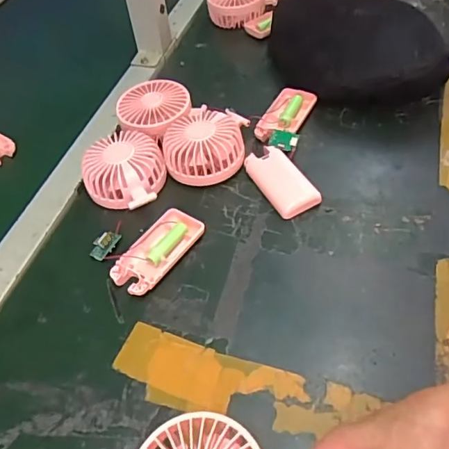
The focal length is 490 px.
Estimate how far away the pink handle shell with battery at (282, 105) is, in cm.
58.0
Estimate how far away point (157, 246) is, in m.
0.457
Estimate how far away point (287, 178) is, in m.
0.500
